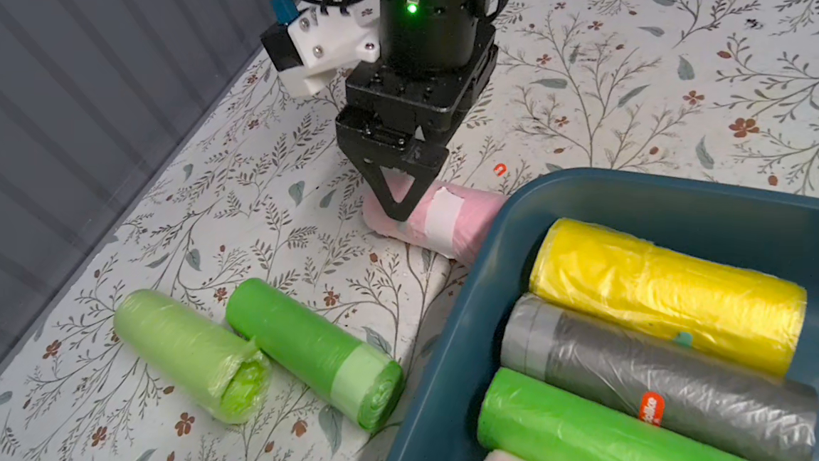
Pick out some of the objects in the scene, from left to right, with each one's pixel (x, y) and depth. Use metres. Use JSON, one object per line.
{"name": "green plastic bag roll", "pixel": [227, 375], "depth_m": 0.323}
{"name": "green plastic bag roll", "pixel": [363, 382], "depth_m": 0.299}
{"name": "yellow plastic bag roll", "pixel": [752, 319], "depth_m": 0.243}

